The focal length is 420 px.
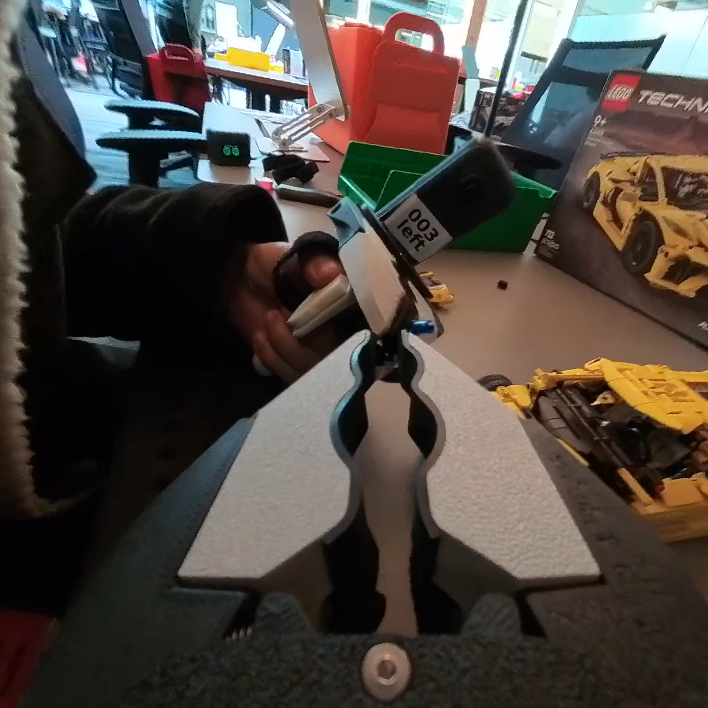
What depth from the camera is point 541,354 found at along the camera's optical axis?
0.409 m

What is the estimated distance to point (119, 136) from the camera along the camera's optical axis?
0.916 metres

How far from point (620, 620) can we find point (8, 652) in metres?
0.215

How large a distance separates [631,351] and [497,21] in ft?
20.184

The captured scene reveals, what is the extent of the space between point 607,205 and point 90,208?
23.96 inches

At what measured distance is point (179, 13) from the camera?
8.640 ft

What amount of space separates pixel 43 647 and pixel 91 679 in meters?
0.162

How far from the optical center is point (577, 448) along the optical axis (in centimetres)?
22.4

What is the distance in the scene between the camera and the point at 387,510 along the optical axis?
232mm

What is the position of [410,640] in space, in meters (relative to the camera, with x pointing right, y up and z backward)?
(0.007, -0.036, -0.049)

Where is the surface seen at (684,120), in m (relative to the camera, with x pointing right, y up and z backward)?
(0.402, 0.277, -0.488)

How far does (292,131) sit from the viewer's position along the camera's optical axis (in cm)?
114.8

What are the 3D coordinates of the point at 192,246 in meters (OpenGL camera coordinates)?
(-0.107, 0.070, -0.306)

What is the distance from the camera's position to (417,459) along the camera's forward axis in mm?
268

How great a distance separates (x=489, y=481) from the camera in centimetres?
7.6

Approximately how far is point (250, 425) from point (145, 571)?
0.117 ft

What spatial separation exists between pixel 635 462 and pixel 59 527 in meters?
0.300

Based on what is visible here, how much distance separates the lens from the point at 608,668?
0.047 metres
